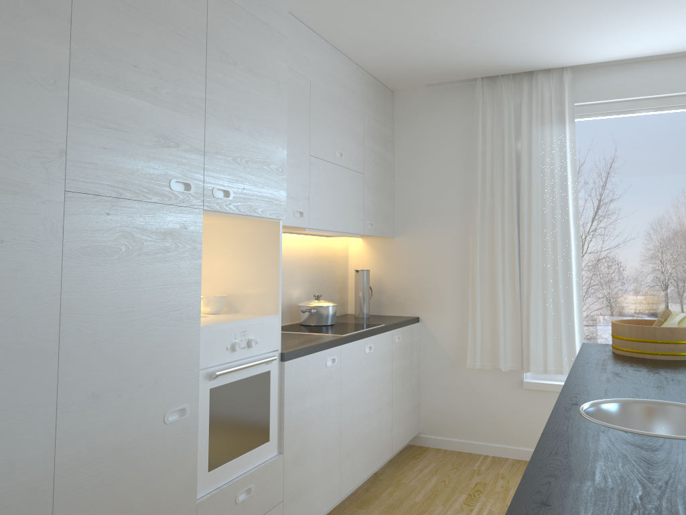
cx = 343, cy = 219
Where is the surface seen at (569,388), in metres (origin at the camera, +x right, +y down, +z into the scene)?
(0.74, 0.55, 1.93)

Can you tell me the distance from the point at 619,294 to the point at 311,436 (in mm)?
2373

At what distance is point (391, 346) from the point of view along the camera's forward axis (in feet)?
12.9

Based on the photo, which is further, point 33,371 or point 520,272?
point 520,272

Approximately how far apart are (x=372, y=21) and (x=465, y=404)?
273 centimetres

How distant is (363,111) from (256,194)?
1808 mm

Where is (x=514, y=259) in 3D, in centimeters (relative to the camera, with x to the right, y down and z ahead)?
(119, 27, 414)

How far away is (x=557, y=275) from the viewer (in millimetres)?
3992

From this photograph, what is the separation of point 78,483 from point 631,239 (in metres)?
3.62

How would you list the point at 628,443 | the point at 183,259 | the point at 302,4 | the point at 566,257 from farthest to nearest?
the point at 566,257, the point at 302,4, the point at 183,259, the point at 628,443

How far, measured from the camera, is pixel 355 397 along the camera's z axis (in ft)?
11.1

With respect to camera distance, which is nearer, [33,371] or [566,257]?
[33,371]

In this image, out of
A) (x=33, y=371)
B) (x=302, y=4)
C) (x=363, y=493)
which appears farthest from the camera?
(x=363, y=493)

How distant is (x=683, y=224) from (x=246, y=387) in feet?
10.0

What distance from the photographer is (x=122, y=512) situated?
5.86 feet

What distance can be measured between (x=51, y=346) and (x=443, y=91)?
3574 mm

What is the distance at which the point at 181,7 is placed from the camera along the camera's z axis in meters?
2.09

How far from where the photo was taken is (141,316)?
1.88 meters

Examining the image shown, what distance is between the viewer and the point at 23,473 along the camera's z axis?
1496 millimetres

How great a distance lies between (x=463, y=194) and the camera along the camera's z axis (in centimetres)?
441

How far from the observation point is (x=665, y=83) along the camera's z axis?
3.89 meters

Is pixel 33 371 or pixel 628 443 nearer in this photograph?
pixel 628 443

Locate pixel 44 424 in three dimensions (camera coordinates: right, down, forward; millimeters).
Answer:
(-782, 536, 1554)
